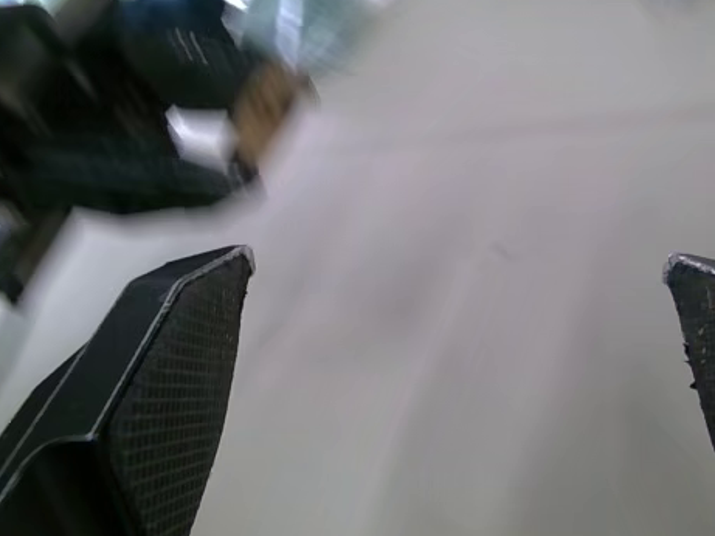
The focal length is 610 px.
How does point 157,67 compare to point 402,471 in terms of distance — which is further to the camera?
point 402,471

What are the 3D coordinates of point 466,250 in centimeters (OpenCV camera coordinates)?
(4.9, -0.8, 27.4)

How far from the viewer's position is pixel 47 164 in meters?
0.15

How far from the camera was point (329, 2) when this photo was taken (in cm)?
54.0

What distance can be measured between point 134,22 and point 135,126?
28 mm

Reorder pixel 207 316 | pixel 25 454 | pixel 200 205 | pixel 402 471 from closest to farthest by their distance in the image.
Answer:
pixel 25 454 → pixel 207 316 → pixel 200 205 → pixel 402 471

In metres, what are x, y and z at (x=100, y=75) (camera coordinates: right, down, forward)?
(-0.069, -0.052, 0.166)

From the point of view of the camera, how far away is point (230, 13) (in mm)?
158

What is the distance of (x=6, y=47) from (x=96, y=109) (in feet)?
0.08

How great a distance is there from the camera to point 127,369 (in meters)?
0.07

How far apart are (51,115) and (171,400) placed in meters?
0.12

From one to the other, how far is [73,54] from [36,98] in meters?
0.02

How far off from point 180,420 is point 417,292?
0.20m

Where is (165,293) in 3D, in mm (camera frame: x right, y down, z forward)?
(-23, 3, 75)

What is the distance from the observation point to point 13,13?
0.512 ft

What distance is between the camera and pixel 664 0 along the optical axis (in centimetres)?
32.6

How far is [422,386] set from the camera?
0.762ft

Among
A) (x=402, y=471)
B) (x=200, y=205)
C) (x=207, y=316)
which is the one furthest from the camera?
(x=402, y=471)

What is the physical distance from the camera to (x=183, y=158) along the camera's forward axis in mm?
148

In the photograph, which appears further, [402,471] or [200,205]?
[402,471]

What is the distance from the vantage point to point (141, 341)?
6.8 cm

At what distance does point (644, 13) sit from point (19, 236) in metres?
0.33

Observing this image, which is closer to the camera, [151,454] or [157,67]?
[151,454]
